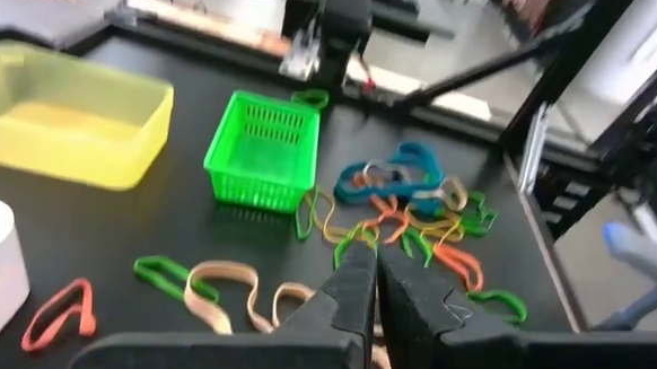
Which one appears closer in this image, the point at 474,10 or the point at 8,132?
the point at 8,132

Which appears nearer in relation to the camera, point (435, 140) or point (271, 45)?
point (435, 140)

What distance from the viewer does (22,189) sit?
1.186 feet

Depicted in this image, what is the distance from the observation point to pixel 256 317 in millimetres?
322

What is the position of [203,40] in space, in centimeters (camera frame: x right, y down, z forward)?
(-22.3, -25.8, 66.7)

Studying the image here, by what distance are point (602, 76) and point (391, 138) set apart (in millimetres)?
3934

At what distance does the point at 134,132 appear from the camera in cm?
45.4

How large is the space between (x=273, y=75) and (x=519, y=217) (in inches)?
18.09

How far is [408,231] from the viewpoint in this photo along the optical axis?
0.451m

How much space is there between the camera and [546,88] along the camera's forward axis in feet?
1.958

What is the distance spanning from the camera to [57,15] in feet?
7.214

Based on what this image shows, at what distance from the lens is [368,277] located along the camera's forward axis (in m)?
0.079

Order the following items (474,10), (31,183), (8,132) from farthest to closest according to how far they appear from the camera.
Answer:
1. (474,10)
2. (31,183)
3. (8,132)

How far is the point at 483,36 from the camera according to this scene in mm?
4160

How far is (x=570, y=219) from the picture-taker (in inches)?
29.52

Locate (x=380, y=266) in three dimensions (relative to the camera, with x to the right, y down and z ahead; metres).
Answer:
(0.013, 0.020, 0.090)

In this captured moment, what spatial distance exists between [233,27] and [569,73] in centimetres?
60.9

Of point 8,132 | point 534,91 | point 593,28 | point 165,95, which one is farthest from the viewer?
point 534,91

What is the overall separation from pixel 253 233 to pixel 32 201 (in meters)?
0.208

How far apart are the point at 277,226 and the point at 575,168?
1.966 ft

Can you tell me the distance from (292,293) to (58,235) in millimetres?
219

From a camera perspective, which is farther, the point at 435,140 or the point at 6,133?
the point at 435,140

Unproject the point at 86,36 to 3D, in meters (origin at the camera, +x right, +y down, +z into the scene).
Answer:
(-0.362, -0.221, 0.563)
